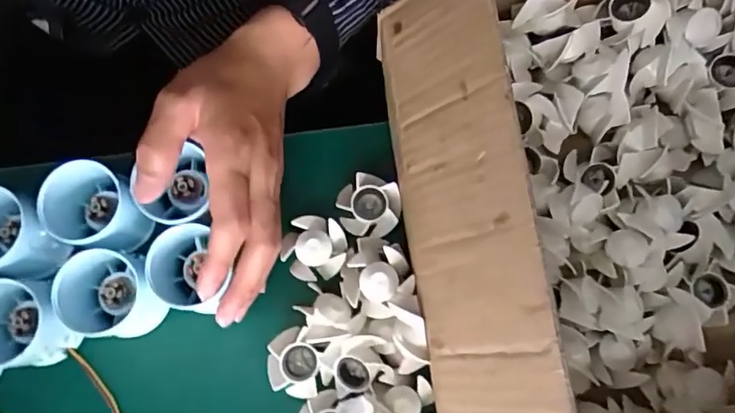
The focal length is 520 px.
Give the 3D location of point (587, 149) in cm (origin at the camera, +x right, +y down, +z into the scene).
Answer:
(15.0, -3.9, 35.8)

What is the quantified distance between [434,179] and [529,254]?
73 millimetres

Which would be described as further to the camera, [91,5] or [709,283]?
[91,5]

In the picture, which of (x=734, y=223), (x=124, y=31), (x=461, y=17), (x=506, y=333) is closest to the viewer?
(x=506, y=333)

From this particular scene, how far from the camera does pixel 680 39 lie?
34.8 centimetres

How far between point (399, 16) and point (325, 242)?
153 millimetres

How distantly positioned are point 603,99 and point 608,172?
0.161 ft

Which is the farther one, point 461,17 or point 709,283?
point 709,283

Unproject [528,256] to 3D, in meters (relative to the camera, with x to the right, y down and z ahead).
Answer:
(0.077, 0.024, 0.253)

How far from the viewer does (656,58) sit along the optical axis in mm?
347

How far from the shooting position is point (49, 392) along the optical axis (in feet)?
1.182

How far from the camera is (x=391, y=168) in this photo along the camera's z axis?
37.4cm

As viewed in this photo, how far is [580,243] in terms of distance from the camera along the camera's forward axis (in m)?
0.347

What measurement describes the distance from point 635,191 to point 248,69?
0.263m

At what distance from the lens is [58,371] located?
363 millimetres

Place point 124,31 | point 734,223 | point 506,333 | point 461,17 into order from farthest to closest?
point 124,31 > point 734,223 > point 461,17 > point 506,333

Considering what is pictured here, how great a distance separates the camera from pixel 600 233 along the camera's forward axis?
0.342m

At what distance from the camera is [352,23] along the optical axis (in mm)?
393

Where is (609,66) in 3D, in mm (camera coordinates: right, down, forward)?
(163, -94, 352)

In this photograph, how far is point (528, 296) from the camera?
0.822ft

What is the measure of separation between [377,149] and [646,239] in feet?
0.611

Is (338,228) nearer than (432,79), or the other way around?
(432,79)

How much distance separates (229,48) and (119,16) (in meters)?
0.254
